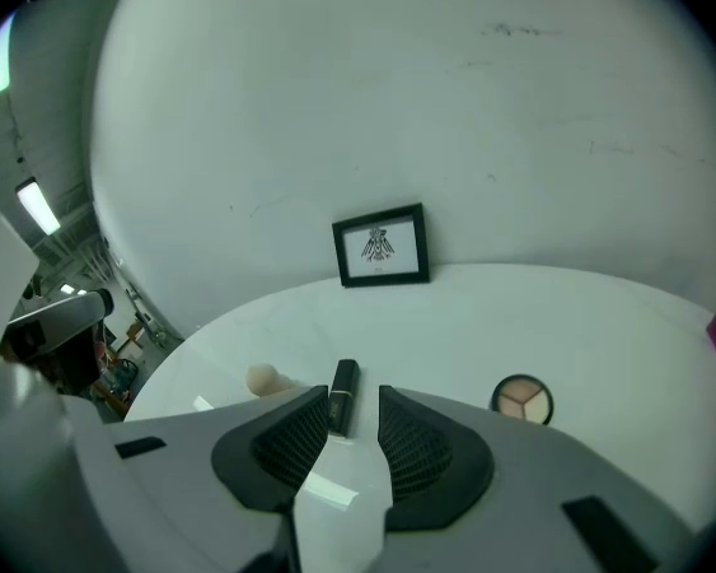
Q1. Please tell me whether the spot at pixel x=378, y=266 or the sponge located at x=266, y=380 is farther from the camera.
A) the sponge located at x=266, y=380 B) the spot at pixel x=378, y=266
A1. B

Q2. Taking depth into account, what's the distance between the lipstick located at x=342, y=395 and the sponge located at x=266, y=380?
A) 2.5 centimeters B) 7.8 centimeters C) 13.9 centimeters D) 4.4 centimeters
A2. B

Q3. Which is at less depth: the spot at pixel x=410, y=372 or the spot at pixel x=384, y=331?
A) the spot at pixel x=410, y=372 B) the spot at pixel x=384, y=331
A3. A

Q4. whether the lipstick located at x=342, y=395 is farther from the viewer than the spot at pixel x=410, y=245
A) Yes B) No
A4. B

